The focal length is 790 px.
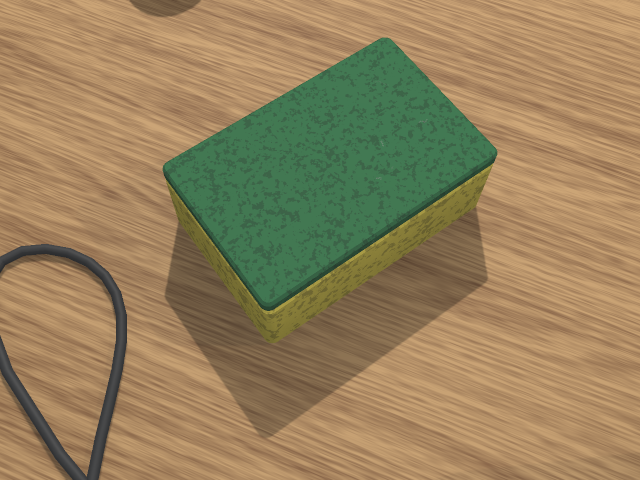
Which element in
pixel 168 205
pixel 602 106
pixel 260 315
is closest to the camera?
pixel 260 315

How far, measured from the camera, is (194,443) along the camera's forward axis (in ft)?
0.898

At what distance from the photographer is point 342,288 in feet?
0.942

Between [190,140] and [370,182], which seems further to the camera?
[190,140]

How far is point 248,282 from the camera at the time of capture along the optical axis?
257 millimetres

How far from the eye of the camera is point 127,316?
0.294 meters

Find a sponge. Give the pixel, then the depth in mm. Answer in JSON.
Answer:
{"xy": [328, 185], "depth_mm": 273}

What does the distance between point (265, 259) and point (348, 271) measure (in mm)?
32

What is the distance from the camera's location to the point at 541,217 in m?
0.315

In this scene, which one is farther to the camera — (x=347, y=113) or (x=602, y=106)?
(x=602, y=106)

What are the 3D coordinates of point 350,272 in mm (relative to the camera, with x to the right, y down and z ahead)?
(11, 11, 278)

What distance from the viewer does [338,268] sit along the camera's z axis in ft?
0.878

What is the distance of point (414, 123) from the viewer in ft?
0.934

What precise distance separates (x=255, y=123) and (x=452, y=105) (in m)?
0.072

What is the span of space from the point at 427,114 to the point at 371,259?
2.23 inches

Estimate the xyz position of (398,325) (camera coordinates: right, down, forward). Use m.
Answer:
(0.029, 0.032, 0.294)

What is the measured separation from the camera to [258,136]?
281 millimetres

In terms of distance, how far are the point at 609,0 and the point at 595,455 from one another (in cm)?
21.0
